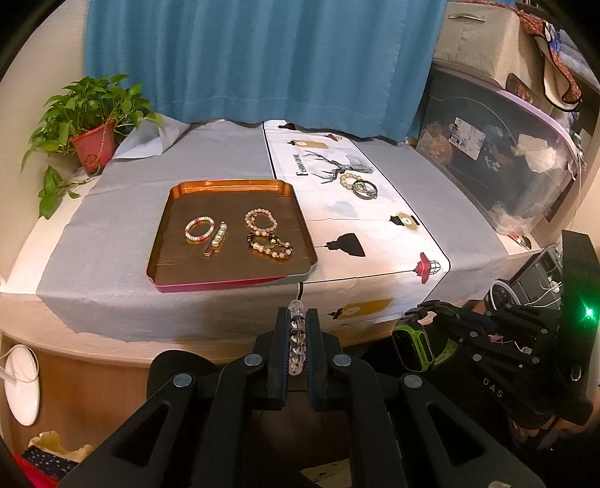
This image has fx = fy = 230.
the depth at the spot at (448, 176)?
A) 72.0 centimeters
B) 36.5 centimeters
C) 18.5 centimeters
A
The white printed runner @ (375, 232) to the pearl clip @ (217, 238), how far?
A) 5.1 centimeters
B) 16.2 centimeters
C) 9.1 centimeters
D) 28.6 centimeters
D
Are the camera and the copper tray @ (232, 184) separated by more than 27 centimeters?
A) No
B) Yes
B
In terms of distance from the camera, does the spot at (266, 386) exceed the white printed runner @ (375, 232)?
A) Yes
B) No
B
